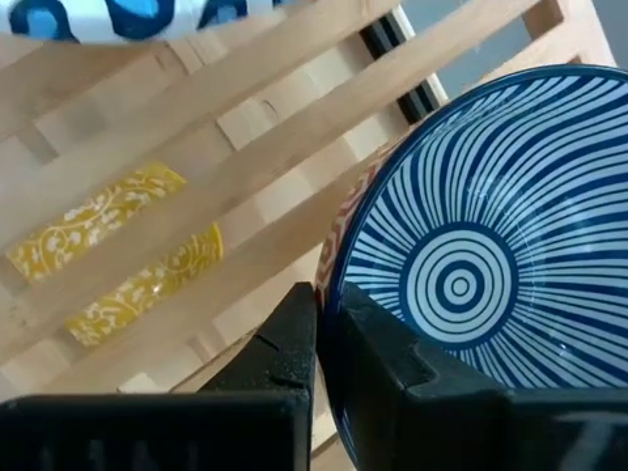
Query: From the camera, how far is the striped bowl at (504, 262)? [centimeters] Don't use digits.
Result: Fourteen centimetres.
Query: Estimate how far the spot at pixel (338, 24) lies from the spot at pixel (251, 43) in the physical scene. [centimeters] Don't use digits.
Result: Three centimetres.
